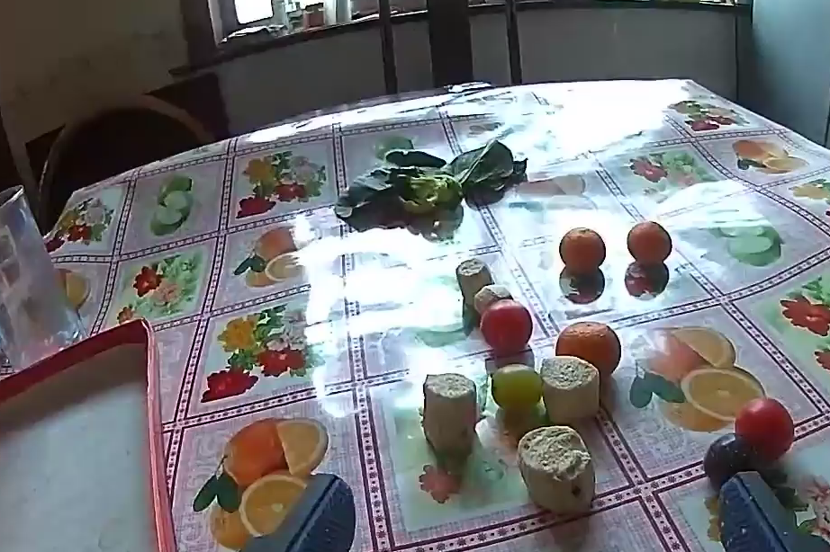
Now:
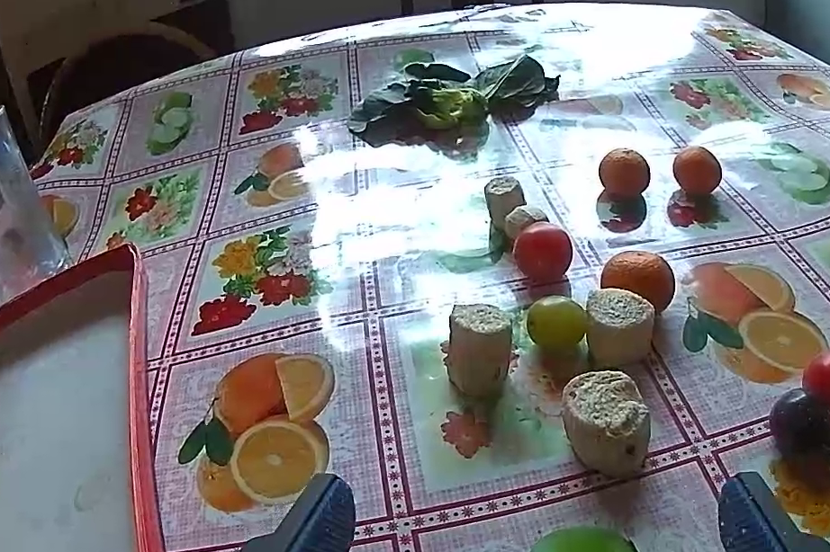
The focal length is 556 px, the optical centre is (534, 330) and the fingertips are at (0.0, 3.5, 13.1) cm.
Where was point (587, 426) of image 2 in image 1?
[537, 472]
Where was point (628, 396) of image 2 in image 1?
[573, 446]
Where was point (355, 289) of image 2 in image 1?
[344, 361]
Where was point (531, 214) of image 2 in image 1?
[496, 293]
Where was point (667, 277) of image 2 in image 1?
[613, 344]
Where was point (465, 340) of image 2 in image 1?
[437, 404]
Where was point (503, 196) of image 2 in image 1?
[473, 277]
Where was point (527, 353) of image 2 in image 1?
[492, 415]
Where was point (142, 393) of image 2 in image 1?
[159, 452]
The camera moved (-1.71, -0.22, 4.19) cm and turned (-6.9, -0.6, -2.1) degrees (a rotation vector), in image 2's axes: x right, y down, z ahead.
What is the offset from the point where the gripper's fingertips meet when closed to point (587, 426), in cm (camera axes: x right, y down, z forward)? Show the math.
In image 1: (537, 472)
Lens distortion: small
With the camera's turn undone = (537, 472) rotated by (6.9, 0.6, 2.1) degrees = (539, 403)
Parallax in x = 539 − 587 = -48 px
Pixels from centre = 539 − 534 = 5 px
Depth = (focal length × move right − pixels from centre × move ahead) ÷ parallax = (556 × (-1.71) − 5 × 4.19) ÷ (-48) = (-950.76 − 20.95) ÷ (-48) = -971.71 ÷ (-48) = 20.2 cm
Right of the camera = (x − centre x) × depth ÷ focal length = (587 − 534) × 20.2 ÷ 556 = 1.9 cm
Down from the camera = (y − centre y) × depth ÷ focal length = (426 − 330) × 20.2 ÷ 556 = 3.5 cm
From the fingertips = (right, down, depth) − fingertips = (1.9, 3.5, 20.2) − (0.0, 3.5, 13.1) = (1.9, 0.0, 7.1) cm
Between the fingers? no
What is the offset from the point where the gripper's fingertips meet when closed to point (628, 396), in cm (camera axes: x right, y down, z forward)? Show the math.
In image 1: (573, 446)
Lens distortion: small
With the camera's turn undone = (573, 446) rotated by (6.9, 0.6, 2.1) degrees = (575, 379)
Parallax in x = 575 − 628 = -53 px
Pixels from centre = 575 − 534 = 41 px
Depth = (focal length × move right − pixels from centre × move ahead) ÷ parallax = (556 × (-1.71) − 41 × 4.19) ÷ (-53) = (-950.76 − 171.79) ÷ (-53) = -1122.55 ÷ (-53) = 21.2 cm
Right of the camera = (x − centre x) × depth ÷ focal length = (628 − 534) × 21.2 ÷ 556 = 3.6 cm
Down from the camera = (y − centre y) × depth ÷ focal length = (396 − 330) × 21.2 ÷ 556 = 2.5 cm
From the fingertips = (right, down, depth) − fingertips = (3.6, 2.5, 21.2) − (0.0, 3.5, 13.1) = (3.6, -1.0, 8.1) cm
Between the fingers? no
